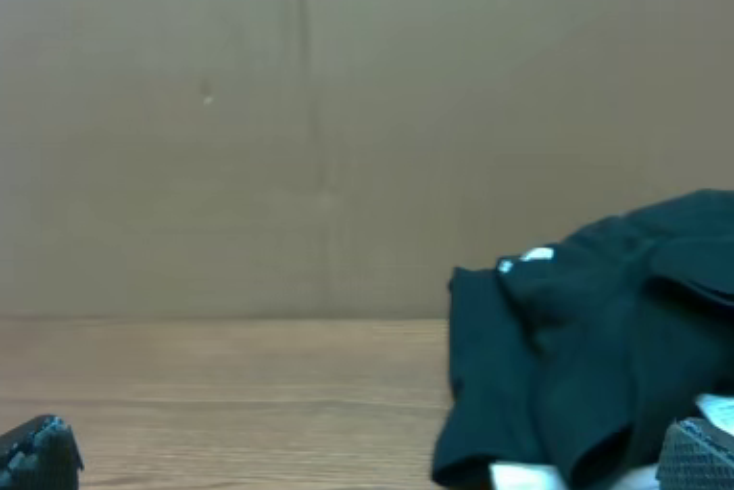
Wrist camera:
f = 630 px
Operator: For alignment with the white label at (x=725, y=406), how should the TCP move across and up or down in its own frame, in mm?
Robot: 186 millimetres to the right / 151 millimetres down
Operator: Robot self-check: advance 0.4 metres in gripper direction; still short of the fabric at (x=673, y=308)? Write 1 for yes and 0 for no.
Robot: 0
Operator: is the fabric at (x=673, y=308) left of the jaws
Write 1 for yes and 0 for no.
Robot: 0
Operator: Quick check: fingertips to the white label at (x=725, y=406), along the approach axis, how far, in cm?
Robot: ~18.4 centimetres
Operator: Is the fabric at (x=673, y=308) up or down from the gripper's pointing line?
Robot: down
